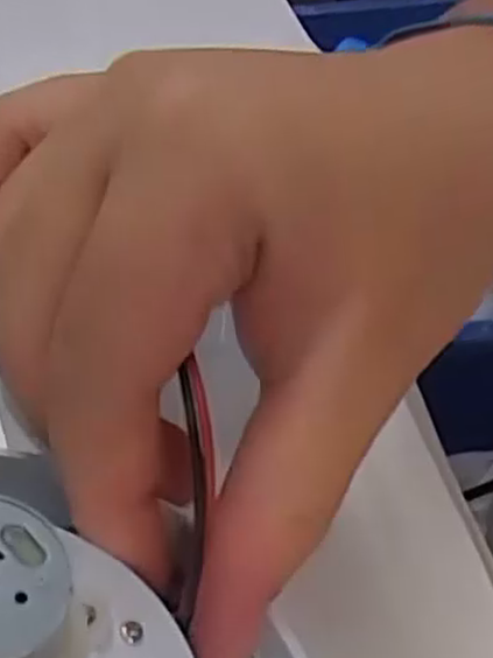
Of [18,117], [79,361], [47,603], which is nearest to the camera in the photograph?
[47,603]

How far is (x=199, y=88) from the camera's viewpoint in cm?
12.0

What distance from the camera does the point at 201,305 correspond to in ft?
0.400

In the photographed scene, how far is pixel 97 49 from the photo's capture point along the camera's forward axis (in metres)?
0.736

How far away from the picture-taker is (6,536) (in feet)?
0.336

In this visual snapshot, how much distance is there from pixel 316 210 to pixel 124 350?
0.035m

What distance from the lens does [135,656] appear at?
121 millimetres

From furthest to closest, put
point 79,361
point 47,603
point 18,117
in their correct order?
point 18,117
point 79,361
point 47,603

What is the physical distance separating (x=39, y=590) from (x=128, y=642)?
0.097ft

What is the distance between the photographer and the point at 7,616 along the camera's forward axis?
3.71 inches

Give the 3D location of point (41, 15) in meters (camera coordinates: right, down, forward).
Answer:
(-0.178, -0.271, 0.715)

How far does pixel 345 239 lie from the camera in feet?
0.430

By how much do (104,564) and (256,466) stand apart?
0.028 m

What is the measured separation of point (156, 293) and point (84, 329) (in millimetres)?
13

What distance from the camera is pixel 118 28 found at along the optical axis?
0.716 meters

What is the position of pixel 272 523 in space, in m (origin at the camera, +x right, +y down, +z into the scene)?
(0.004, 0.030, 0.131)

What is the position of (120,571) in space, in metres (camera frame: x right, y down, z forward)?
(-0.020, 0.038, 0.131)

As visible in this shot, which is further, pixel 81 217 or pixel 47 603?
pixel 81 217

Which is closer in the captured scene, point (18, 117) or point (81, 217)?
point (81, 217)

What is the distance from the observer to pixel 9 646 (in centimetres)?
9.2

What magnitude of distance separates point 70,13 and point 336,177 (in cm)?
64.9
